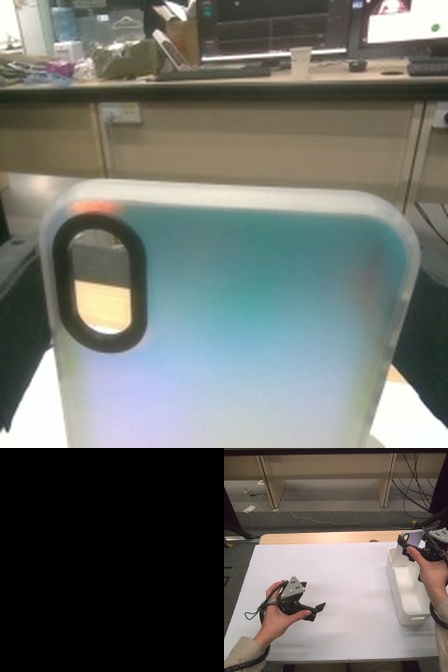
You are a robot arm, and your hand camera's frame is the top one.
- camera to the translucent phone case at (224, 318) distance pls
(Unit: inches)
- ~3.1in.
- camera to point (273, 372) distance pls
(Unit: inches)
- ~3.3in.
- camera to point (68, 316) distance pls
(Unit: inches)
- ~3.0in.
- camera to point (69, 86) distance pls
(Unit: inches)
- ~58.9in.
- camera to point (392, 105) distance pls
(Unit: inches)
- ~54.6in.
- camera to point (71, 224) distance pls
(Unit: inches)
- ~2.8in.
